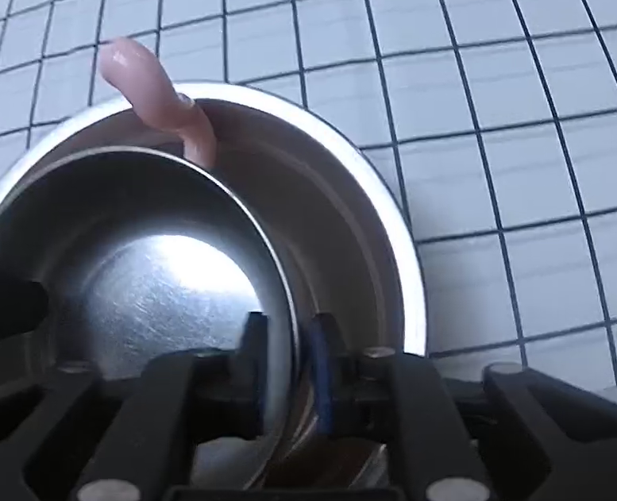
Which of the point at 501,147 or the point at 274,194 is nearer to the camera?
the point at 274,194

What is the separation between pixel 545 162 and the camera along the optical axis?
9.62 inches

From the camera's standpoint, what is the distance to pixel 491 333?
228 mm

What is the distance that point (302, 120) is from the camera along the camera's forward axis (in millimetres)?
187

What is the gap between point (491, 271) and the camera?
23.6 centimetres

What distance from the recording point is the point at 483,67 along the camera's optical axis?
26.3 cm

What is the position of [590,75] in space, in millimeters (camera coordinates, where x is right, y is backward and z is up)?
(136, -252, 81)

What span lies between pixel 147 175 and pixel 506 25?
0.20 metres

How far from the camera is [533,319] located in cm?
22.7

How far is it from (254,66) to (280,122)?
0.11m

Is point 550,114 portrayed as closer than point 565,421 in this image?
No

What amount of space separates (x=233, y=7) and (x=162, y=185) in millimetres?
167

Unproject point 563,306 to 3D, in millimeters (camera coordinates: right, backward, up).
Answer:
(104, -226, -25)

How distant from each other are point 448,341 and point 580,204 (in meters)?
0.08

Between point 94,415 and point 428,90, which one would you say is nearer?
point 94,415

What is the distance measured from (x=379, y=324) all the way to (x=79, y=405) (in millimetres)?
113

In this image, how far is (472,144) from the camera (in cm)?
25.3

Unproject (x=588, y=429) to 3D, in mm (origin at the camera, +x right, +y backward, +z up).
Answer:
(40, -76, -27)

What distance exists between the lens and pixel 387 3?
28.2cm

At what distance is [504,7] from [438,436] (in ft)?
0.85

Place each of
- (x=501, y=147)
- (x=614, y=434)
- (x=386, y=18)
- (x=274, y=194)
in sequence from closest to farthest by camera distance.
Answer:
(x=614, y=434) → (x=274, y=194) → (x=501, y=147) → (x=386, y=18)

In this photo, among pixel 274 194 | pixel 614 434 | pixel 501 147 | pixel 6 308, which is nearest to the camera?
pixel 614 434

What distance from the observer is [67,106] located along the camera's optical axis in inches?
11.71
